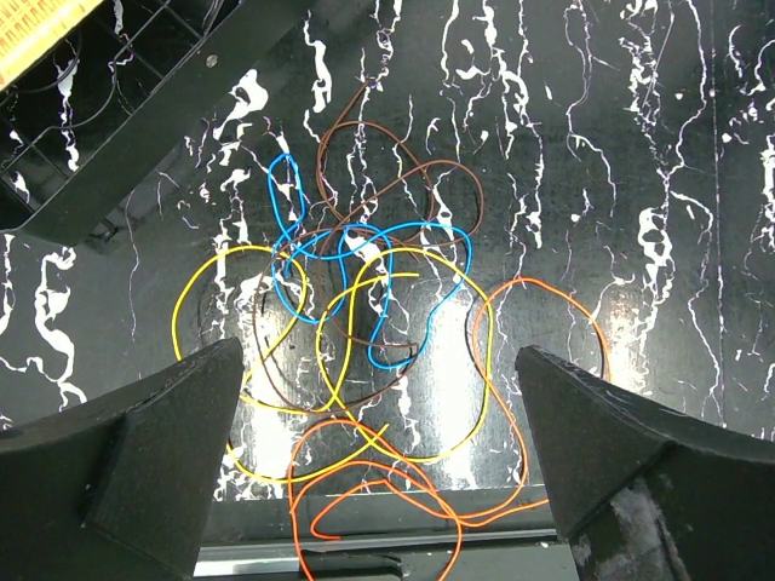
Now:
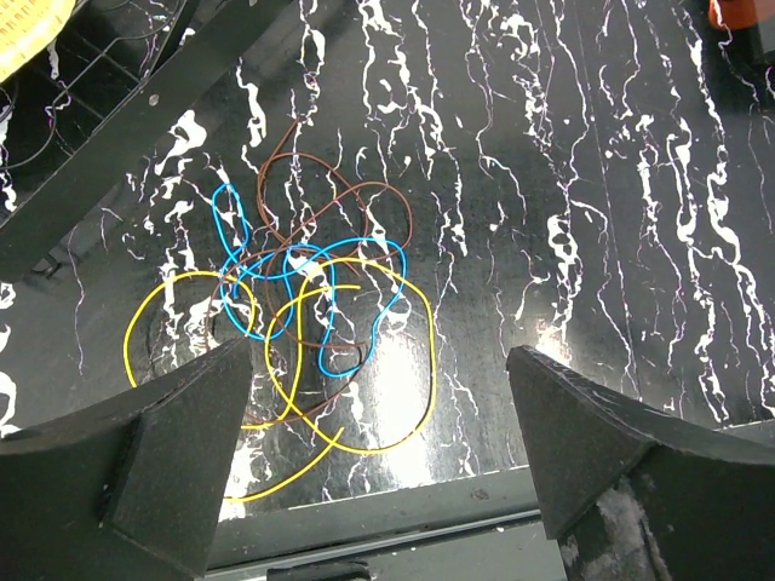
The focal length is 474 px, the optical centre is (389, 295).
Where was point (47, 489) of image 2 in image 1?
on the gripper
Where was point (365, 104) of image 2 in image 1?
[442, 68]
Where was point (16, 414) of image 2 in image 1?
[73, 374]
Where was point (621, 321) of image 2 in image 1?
[713, 336]
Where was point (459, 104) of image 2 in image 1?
[551, 71]
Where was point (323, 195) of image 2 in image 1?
[388, 170]
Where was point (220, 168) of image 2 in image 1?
[281, 135]
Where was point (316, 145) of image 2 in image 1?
[384, 114]
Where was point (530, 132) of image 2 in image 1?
[633, 108]
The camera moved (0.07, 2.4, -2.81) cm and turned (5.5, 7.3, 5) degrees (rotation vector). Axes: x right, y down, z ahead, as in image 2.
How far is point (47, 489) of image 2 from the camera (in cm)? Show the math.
Match in image 1: it moves with the camera, so can't triangulate
Depth ~ 5.8 cm
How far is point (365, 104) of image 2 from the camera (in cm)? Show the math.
Match in image 1: (442, 68)
Lens distortion: small
Without the rotation = (442, 68) rotated by (-5.5, -7.3, -5) degrees = (363, 121)
Shift in y = 121 - 104 = 17 px
Pixels from centre = 121 - 295 = -174 px
Depth = (focal length * move down - pixels from centre * move ahead) / shift = (474 * 2.4 - (-174) * (-2.81)) / 17 = (1137.6 - 488.94) / 17 = 648.66 / 17 = 38.2 cm
